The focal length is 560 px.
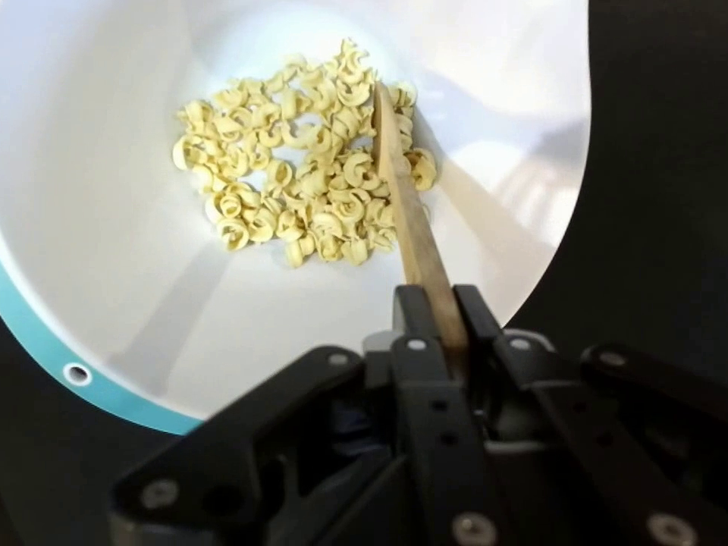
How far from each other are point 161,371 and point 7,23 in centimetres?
17.7

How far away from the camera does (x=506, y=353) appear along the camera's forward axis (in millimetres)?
128

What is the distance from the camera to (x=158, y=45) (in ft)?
1.030

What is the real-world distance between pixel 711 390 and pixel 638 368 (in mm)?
13

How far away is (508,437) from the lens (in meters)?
0.126

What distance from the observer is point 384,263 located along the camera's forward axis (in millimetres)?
408

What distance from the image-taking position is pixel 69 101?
272 mm

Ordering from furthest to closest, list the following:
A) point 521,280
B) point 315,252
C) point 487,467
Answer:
point 315,252, point 521,280, point 487,467

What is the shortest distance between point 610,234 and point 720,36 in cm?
15.6

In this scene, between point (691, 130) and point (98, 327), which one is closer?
point (98, 327)

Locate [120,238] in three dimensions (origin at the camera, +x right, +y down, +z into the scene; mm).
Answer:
(-145, -20, 325)

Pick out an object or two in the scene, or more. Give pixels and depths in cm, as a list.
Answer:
- utensil (413,228): 19.4 cm

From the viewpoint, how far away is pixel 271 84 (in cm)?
37.0

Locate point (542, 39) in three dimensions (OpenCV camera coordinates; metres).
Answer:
(0.086, -0.113, 0.274)

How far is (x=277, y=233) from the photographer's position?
39.7 cm

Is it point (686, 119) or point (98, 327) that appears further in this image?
point (686, 119)

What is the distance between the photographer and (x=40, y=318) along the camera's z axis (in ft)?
0.887

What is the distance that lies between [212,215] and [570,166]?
0.763 feet
